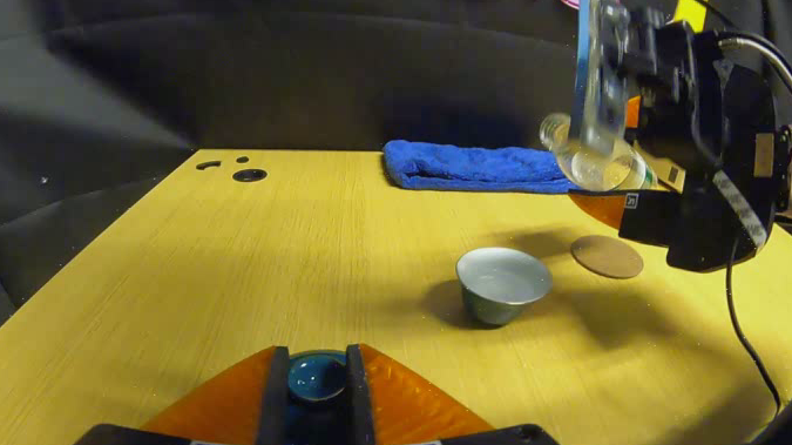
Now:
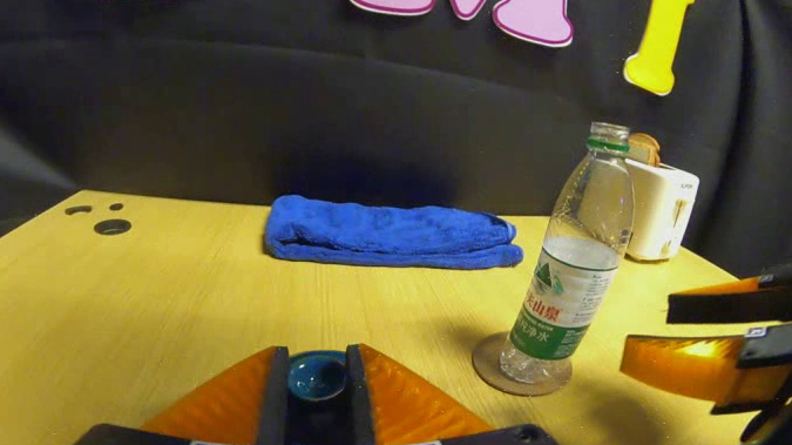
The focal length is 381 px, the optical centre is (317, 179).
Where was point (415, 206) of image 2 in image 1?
[499, 147]
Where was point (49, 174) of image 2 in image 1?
[170, 137]
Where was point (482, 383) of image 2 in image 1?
[579, 267]
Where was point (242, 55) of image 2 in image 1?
[362, 24]
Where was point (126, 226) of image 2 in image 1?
[261, 173]
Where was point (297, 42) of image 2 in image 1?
[407, 14]
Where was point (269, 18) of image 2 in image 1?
out of view
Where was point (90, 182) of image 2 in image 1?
[208, 142]
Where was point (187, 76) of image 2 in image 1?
[314, 43]
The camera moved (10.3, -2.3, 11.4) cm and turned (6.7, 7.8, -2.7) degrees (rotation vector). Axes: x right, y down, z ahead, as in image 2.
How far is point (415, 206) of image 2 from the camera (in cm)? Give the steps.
Same point in image 1: (499, 147)
Lens distortion: too large to triangulate
Estimated depth ≈ 61.4 cm
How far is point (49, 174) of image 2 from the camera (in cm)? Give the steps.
Same point in image 1: (170, 137)
Lens distortion: too large to triangulate
Estimated depth ≈ 56.9 cm
